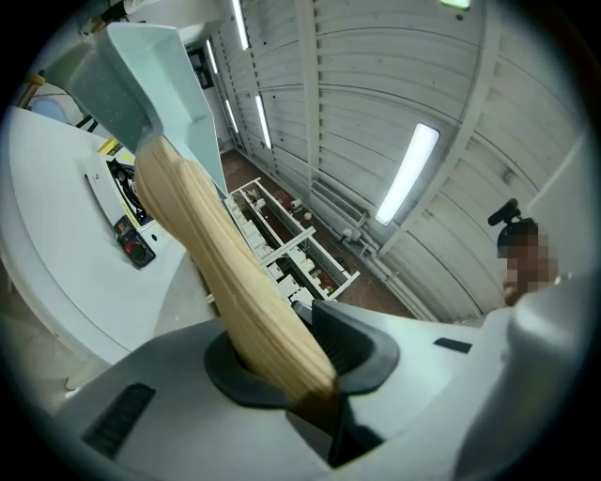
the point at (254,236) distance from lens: 236 centimetres
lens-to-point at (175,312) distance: 107 centimetres
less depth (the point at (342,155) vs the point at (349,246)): The point at (342,155)
